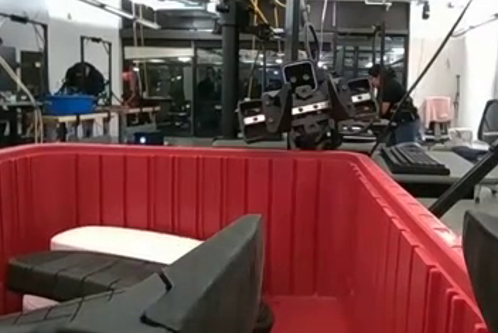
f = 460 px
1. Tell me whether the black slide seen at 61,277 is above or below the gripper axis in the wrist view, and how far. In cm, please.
20.9 down
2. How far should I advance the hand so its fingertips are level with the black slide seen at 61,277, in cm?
26.7
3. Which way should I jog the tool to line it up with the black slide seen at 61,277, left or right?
left
